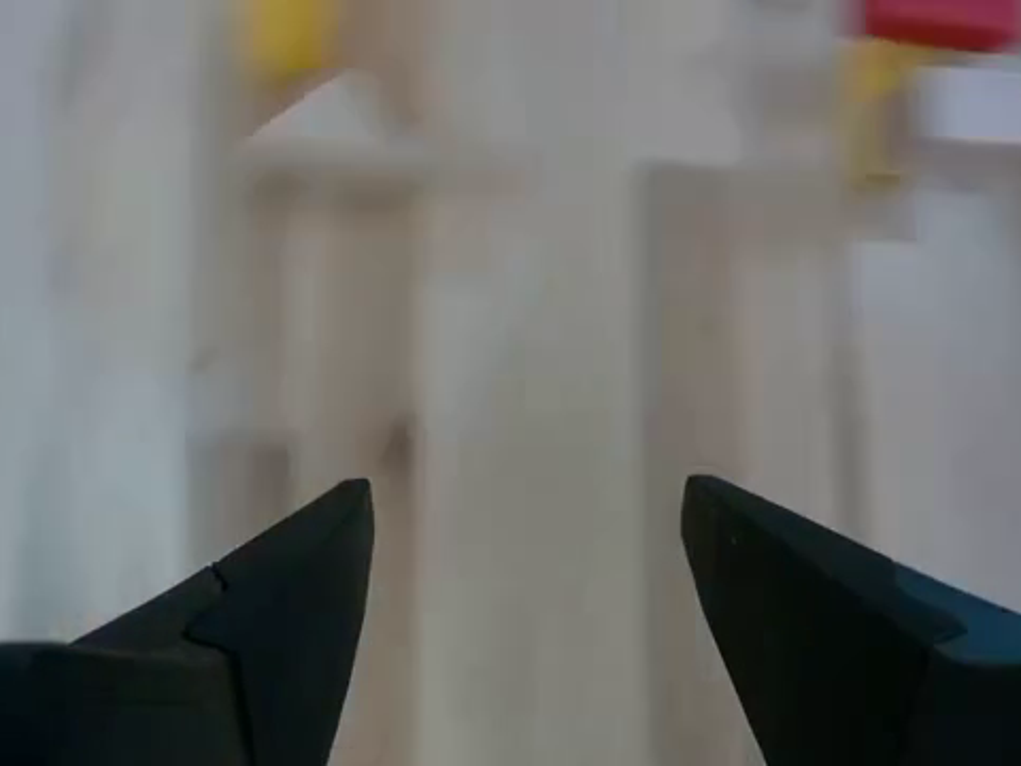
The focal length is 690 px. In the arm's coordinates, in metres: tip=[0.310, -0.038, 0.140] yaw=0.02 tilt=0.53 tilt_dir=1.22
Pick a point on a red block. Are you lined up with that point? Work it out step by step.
Red block: pixel (983, 30)
Going straight down, the gripper lands at: (407, 500)
Error right in the image: about 0.227 m
Error up in the image: about 0.190 m
Image right, in the arm's axes = (cos(yaw), sin(yaw)) = (cos(0.02), sin(0.02)) = (1.000, 0.020)
Image up, in the arm's axes = (-sin(yaw), cos(yaw)) = (-0.020, 1.000)
Move = error right * image right + error up * image up = 0.227 * (1.000, 0.020) + 0.190 * (-0.020, 1.000) = (0.223, 0.195) m
Target = tip + move = (0.310, -0.038) + (0.223, 0.195) = (0.533, 0.157) m
Distance to move = sqrt(0.223^2 + 0.195^2) = 0.296 m
Lined up (within 0.02 m)? 0.296 >= 0.02, so no
